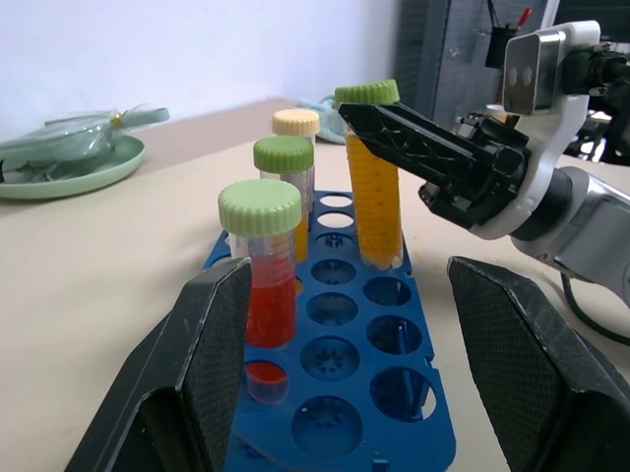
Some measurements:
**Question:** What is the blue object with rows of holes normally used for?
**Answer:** It is normally used to hold tubes upright.

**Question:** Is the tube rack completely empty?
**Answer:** No, it holds tubes.

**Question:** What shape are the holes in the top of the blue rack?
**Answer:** The holes in the blue rack are round.

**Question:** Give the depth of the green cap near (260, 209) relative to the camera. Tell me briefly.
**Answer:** Relative to the camera, the green cap near (260, 209) sits at a depth of 15.1 cm.

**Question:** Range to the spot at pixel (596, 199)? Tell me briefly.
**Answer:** In this image, the depth of the spot at pixel (596, 199) is roughly 21.4 cm.

